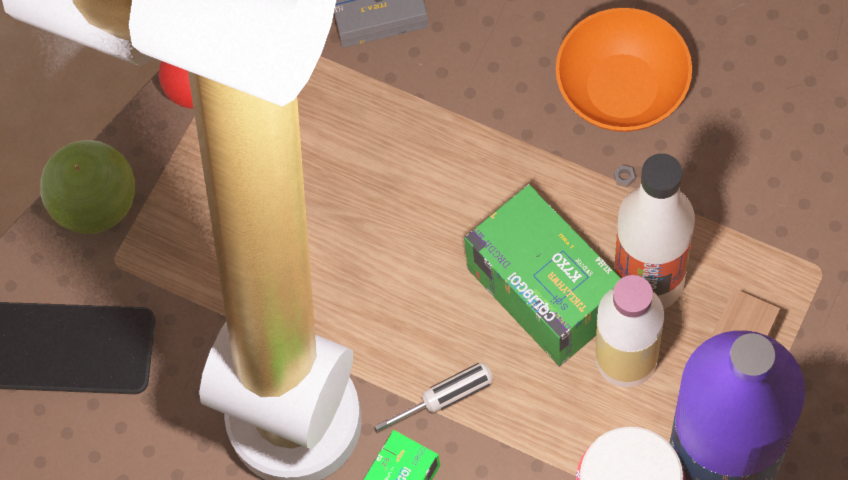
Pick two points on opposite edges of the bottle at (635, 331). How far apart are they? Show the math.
Actual size ≈ 5.0 cm
Edges: (597, 329), (661, 333)
Size in pixels = √((661 − 597)² + (333 − 329)²) = 64 px
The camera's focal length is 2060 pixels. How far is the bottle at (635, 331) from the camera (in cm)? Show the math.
Depth = focal length × actual size / size in pixels = 2060 × 5.0 / 64 = 160.9 cm
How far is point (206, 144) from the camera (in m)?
1.28
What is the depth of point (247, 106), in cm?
122.5
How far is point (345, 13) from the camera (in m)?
1.83
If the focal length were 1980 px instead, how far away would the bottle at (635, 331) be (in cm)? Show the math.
Depth = focal length × actual size / size in pixels = 1980 × 5.0 / 64 = 154.7 cm
